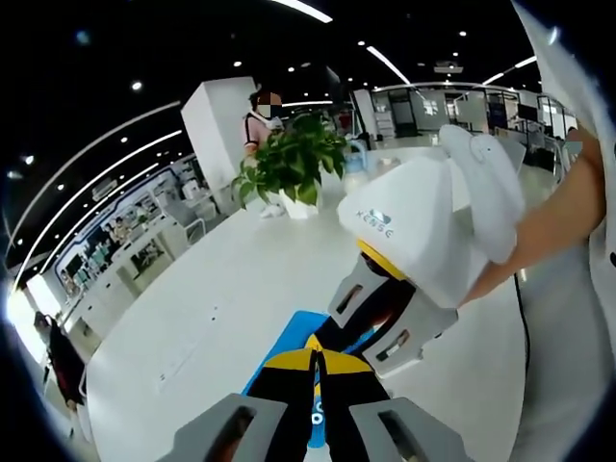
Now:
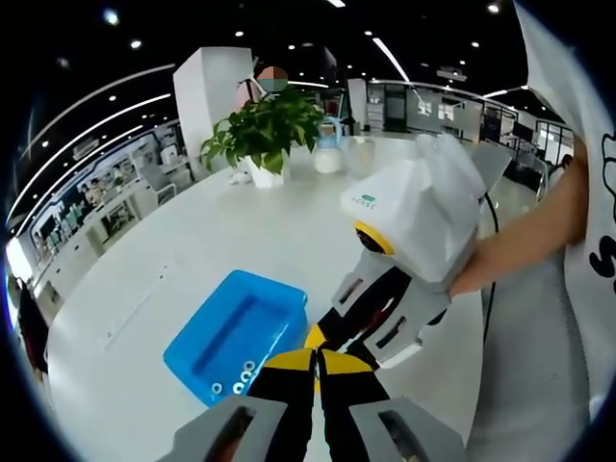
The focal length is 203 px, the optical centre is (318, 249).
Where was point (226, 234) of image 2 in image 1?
[273, 271]
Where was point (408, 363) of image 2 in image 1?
[463, 373]
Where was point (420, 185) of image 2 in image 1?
moved
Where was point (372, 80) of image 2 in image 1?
[375, 88]
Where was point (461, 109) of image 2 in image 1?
[465, 101]
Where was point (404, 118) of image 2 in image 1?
[413, 122]
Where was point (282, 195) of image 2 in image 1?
[319, 226]
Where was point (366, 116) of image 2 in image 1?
[376, 126]
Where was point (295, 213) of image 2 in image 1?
[337, 243]
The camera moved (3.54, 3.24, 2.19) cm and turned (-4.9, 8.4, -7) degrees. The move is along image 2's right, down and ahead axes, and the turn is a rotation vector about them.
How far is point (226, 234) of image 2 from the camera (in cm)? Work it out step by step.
In image 1: (273, 271)
Lens distortion: too large to triangulate
Depth by eye ~ 46.7 cm
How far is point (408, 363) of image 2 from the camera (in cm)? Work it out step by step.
In image 1: (463, 373)
Lens distortion: too large to triangulate
Depth by eye ~ 20.2 cm
